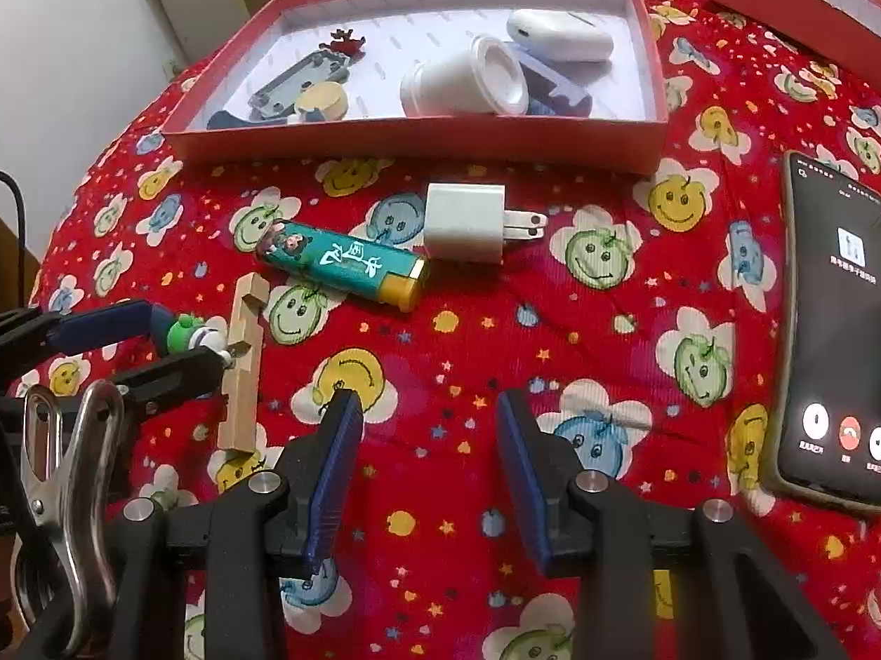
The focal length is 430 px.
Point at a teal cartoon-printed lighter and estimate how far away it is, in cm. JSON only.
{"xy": [378, 272], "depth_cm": 16.3}
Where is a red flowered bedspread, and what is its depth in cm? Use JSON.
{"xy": [405, 633], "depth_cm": 11.0}
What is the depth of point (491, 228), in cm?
14.8
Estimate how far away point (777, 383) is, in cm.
11.4
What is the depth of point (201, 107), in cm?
25.0
